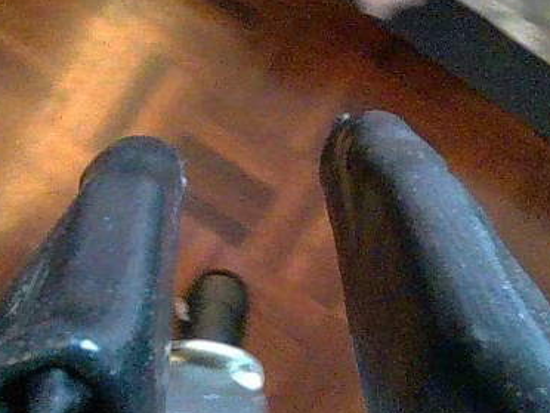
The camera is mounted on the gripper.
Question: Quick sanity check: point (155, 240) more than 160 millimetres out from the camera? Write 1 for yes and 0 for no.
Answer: 0

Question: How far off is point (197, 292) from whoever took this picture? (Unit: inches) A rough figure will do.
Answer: 25 inches

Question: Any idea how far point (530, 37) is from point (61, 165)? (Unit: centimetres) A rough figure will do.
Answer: 48 centimetres

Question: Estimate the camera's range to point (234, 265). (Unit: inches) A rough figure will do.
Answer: 26 inches

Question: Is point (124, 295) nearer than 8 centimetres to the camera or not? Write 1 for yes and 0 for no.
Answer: 1

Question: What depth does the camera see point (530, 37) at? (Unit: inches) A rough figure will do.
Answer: 19 inches

